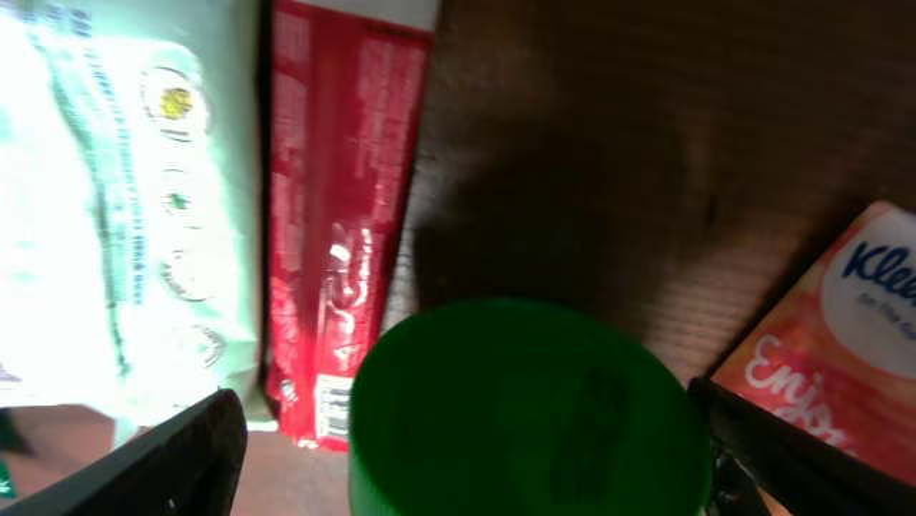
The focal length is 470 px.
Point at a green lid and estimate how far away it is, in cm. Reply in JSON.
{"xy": [523, 413], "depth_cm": 8.3}
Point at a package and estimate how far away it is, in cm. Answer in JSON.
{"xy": [351, 43], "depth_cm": 8.2}
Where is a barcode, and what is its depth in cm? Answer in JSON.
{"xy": [332, 386], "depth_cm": 12.1}
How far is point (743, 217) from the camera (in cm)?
10.5
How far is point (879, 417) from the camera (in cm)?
8.3
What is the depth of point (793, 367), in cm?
10.1
